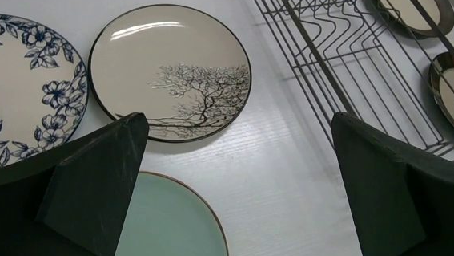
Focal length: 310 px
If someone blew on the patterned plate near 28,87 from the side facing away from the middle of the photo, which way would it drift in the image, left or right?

right

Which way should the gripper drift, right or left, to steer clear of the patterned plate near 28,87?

right

